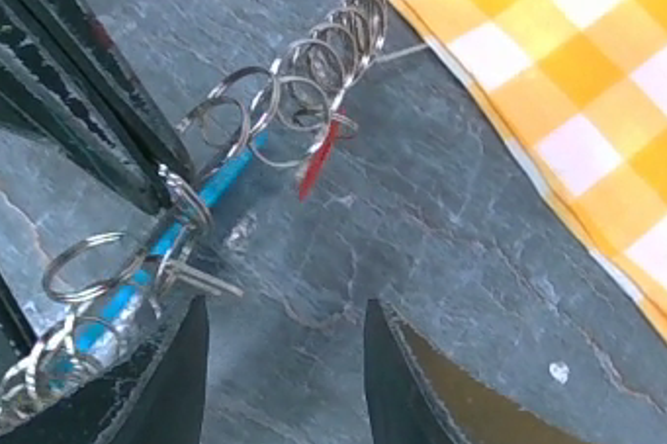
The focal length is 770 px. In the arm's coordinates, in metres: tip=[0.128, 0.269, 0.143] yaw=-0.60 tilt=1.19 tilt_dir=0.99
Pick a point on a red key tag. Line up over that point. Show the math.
Red key tag: pixel (317, 161)
Going straight down, the gripper lands at: (303, 383)
Error right in the image ≈ 0.006 m
Error up in the image ≈ 0.083 m
Image right, in the arm's axes = (cos(yaw), sin(yaw)) = (cos(-0.60), sin(-0.60)) = (0.825, -0.565)
Image up, in the arm's axes = (-sin(yaw), cos(yaw)) = (0.565, 0.825)
Move = error right · image right + error up · image up = 0.006 · (0.825, -0.565) + 0.083 · (0.565, 0.825) = (0.052, 0.065) m
Target = tip + move = (0.128, 0.269) + (0.052, 0.065) = (0.180, 0.334) m
Distance to move = √(0.052² + 0.065²) = 0.083 m
Lined up before moving (within 0.02 m)? 0.083 ≥ 0.02, so no
